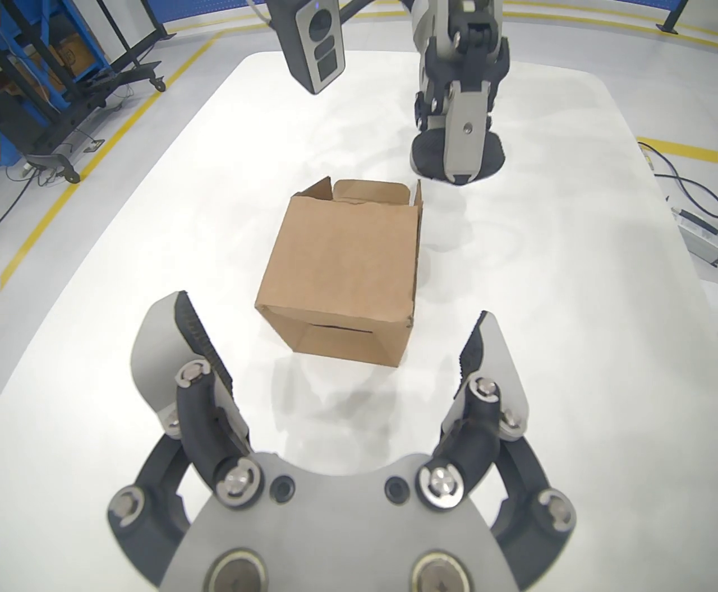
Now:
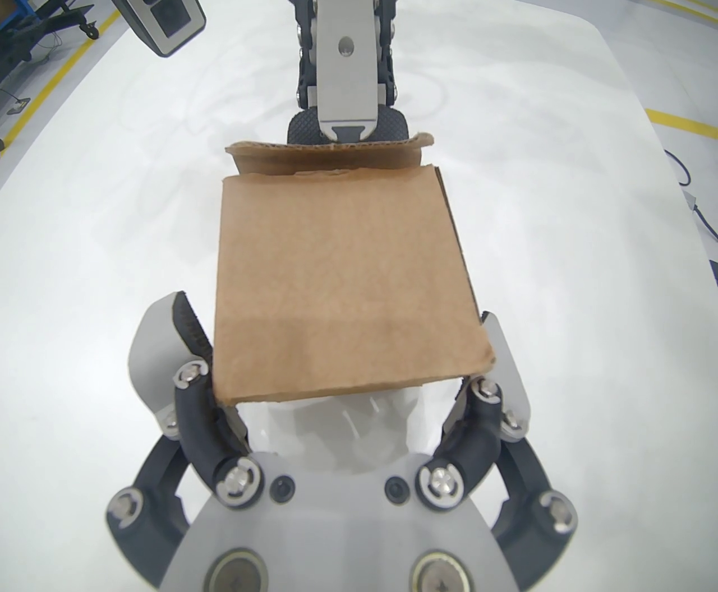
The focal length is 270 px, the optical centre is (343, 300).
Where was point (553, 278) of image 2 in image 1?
[541, 289]
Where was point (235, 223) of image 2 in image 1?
[307, 238]
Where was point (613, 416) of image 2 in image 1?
[593, 400]
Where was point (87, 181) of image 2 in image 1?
[185, 212]
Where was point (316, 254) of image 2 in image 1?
[355, 256]
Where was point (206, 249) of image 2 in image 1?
hidden
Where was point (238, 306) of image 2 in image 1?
[310, 283]
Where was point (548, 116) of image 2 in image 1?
[545, 162]
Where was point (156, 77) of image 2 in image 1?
[234, 137]
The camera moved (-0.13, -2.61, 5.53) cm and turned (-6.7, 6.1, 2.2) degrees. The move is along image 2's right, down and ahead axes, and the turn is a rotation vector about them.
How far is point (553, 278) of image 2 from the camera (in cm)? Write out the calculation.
In image 1: (541, 289)
Lens distortion: too large to triangulate
Depth: about 17.5 cm
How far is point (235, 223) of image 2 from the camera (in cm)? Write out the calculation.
In image 1: (307, 238)
Lens distortion: small
Without the rotation = (307, 238) rotated by (6.7, -6.1, -2.2) degrees = (272, 204)
Parallax in x = 272 - 235 = 37 px
Pixels from centre = 272 - 343 = -71 px
Depth = (focal length * move right - pixels from centre * move ahead) / parallax = (270 * (-0.13) - (-71) * 5.53) / 37 = (-35.1 - (-392.63)) / 37 = 357.53 / 37 = 9.7 cm
